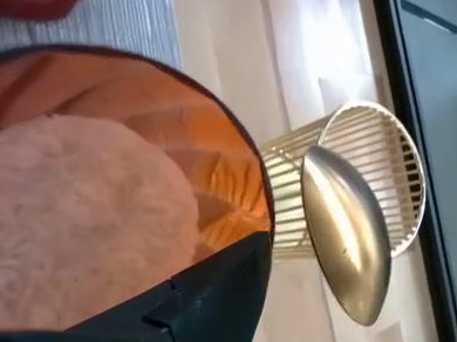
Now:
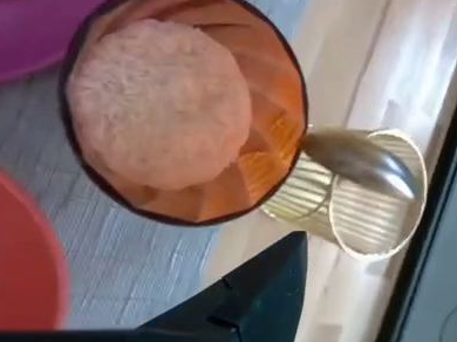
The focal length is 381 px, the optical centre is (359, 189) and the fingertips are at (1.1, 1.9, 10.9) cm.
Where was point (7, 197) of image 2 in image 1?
out of view
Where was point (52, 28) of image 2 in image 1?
out of view
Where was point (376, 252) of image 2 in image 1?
[398, 244]
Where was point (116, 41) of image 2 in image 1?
out of view
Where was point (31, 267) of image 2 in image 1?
out of view
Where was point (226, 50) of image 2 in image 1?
[110, 122]
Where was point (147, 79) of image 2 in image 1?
[23, 215]
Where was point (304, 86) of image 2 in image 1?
[228, 112]
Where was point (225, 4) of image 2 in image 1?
[63, 62]
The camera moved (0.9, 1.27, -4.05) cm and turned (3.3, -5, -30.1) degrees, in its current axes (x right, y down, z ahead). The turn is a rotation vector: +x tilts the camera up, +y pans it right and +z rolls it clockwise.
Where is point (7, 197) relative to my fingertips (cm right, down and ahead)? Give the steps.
Match in image 1: out of view, so can't triangulate
Estimated depth ≈ 14.5 cm
Right of the camera ≈ -13.6 cm
Down from the camera ≈ 0.3 cm
Offset = (right, down, depth) − fingertips = (-13.6, 0.3, 14.5) − (1.1, 1.9, 10.9) = (-14.7, -1.6, 3.6) cm
Would the fingertips close on that exact spot? no
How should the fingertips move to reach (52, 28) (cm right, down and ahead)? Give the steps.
Match in image 1: out of view, so can't triangulate
Estimated depth ≈ 17.9 cm
Right of the camera ≈ -14.6 cm
Down from the camera ≈ -7.6 cm
Offset = (right, down, depth) − fingertips = (-14.6, -7.6, 17.9) − (1.1, 1.9, 10.9) = (-15.7, -9.5, 7.0) cm
Would the fingertips close on that exact spot? no
